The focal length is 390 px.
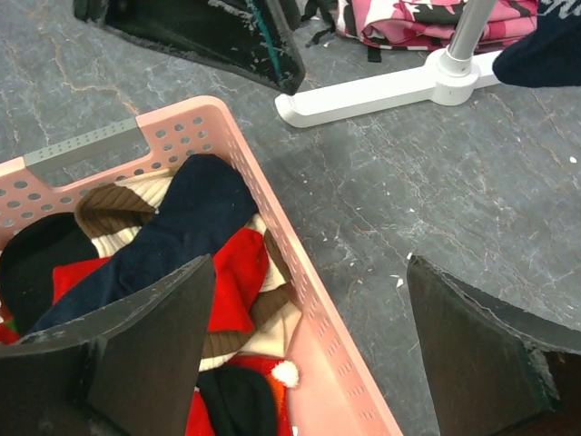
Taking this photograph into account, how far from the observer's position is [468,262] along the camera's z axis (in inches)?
12.91

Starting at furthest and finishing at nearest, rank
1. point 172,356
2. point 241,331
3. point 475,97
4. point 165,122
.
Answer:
point 475,97
point 165,122
point 241,331
point 172,356

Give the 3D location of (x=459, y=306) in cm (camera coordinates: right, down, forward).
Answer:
(4.2, 2.2, 9.4)

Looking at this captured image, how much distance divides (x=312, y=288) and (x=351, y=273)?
93mm

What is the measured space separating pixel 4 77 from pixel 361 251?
1.373 feet

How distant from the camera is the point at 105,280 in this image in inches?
11.19

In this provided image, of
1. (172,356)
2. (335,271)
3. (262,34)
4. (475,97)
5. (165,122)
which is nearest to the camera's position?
(172,356)

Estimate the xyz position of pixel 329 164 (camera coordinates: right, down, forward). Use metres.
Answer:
(0.039, -0.051, 0.375)

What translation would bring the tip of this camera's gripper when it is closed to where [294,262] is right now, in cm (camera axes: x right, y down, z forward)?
(-0.5, 1.3, 11.4)

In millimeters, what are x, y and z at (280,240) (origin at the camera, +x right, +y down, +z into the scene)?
(-6, 16, 280)

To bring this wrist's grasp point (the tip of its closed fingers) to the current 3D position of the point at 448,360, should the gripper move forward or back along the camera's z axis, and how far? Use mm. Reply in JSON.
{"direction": "back", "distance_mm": 47}

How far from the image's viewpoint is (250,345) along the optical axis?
0.925 ft

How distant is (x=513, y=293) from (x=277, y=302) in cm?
19.7

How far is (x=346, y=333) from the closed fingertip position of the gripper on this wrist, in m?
0.09

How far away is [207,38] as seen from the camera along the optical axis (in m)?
0.16

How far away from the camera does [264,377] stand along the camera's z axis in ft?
0.90

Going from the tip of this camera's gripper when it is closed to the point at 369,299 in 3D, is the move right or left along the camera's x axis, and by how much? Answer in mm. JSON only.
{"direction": "right", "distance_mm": 57}

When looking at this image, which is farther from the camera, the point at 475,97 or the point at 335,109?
the point at 475,97

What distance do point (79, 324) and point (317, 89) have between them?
0.35 meters

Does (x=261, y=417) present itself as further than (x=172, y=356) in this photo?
Yes

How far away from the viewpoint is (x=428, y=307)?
11.9cm

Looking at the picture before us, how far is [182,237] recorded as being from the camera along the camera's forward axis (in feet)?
1.05

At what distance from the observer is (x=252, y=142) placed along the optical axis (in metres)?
0.39

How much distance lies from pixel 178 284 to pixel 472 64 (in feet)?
1.29

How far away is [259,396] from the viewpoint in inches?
10.62

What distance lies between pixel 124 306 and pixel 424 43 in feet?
1.45

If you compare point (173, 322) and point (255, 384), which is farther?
point (255, 384)
